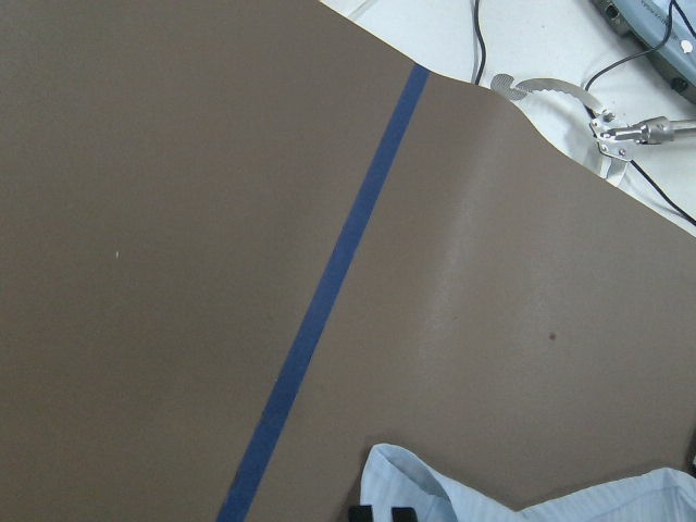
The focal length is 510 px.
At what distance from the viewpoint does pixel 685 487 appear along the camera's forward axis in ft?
0.86

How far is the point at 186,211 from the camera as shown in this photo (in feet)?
0.72

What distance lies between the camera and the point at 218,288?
8.44 inches

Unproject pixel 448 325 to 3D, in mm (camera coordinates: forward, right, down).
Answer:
(247, 49, 30)

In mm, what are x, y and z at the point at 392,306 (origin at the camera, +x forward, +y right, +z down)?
(240, 21, 20)

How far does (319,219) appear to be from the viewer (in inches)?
9.51

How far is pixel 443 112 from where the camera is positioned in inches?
11.37

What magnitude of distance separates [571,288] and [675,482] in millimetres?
112

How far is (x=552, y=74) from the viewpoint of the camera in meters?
0.50

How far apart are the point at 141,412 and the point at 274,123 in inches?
5.70

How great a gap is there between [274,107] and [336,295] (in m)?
0.10

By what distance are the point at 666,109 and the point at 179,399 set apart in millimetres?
580

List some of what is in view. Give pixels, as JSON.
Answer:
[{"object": "cloth", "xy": [552, 513]}]

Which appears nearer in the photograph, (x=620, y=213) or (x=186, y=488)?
(x=186, y=488)

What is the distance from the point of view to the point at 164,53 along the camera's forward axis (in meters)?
0.24

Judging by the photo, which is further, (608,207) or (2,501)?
(608,207)

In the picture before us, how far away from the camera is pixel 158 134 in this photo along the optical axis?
0.23 meters

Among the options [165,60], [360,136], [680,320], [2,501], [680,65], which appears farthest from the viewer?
[680,65]
